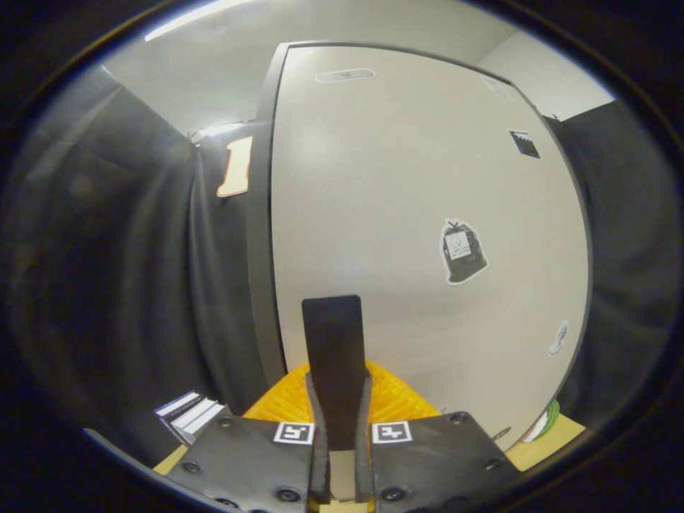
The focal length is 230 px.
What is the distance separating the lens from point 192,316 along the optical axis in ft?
2.007

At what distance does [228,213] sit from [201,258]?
19.3 centimetres

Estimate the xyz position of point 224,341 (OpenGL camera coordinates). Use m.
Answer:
(-0.356, -0.290, -0.595)

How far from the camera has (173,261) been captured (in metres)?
0.625

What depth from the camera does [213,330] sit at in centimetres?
59.8

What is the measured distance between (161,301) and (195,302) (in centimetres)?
12.1

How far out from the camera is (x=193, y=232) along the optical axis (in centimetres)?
67.1

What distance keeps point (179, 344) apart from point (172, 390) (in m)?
0.188

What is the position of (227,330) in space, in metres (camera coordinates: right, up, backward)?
(-0.342, -0.249, -0.606)

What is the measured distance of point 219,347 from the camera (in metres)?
0.588

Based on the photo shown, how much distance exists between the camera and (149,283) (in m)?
0.541

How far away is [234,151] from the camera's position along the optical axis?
0.743m

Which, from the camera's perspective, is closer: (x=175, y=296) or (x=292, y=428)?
(x=292, y=428)

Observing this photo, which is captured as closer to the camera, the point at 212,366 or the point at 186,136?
the point at 212,366

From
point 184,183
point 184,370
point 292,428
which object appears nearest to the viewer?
point 292,428

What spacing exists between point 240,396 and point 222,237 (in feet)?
1.934

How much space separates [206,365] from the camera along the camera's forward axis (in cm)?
57.3

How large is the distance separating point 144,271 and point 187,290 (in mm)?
166

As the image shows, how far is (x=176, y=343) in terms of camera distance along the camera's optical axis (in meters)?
0.543

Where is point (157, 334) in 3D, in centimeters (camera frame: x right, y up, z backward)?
(-57.0, -26.6, -51.0)

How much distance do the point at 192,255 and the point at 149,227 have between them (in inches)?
7.95

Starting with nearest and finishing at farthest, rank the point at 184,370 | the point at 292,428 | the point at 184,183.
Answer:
the point at 292,428 → the point at 184,370 → the point at 184,183

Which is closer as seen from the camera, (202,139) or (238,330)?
(238,330)
